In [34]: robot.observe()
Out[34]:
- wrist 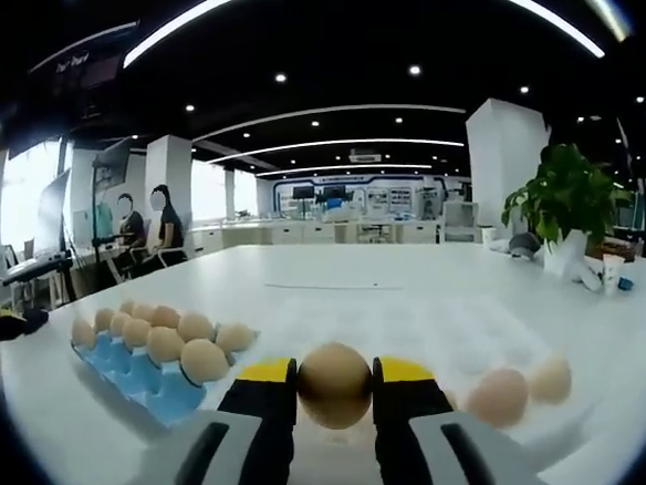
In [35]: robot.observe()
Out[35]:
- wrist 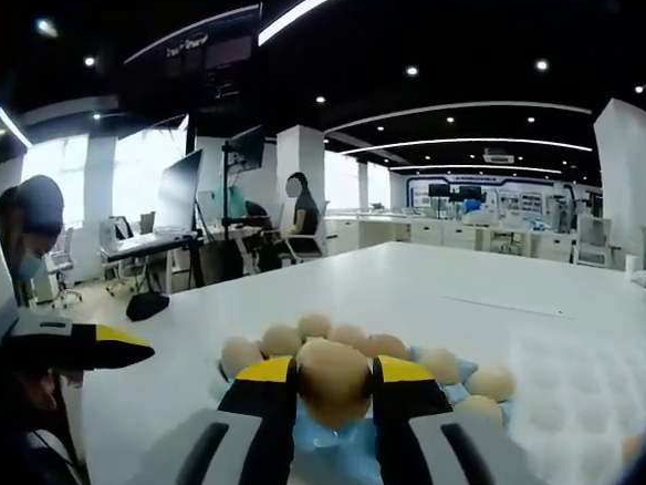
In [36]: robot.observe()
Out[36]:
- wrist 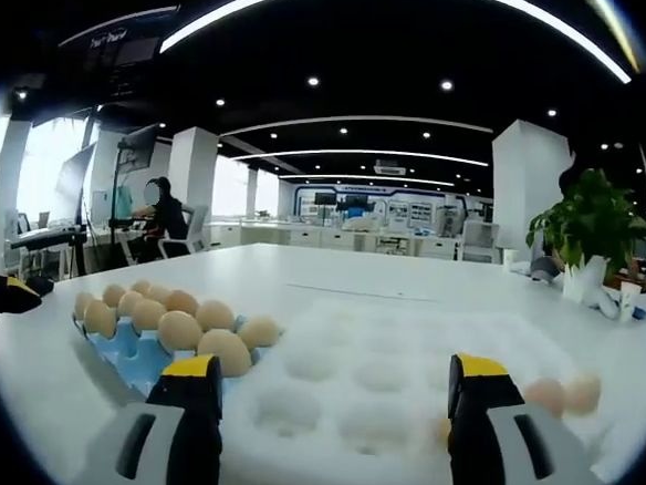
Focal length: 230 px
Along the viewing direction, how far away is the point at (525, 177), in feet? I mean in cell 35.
roughly 14.8 ft
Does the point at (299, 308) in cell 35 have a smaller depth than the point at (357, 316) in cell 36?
no
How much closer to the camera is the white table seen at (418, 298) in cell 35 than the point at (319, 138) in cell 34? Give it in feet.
16.3 ft
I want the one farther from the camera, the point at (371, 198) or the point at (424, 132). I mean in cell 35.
the point at (371, 198)
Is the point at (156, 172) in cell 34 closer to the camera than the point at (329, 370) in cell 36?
no
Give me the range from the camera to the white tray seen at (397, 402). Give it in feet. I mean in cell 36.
roughly 0.4 ft
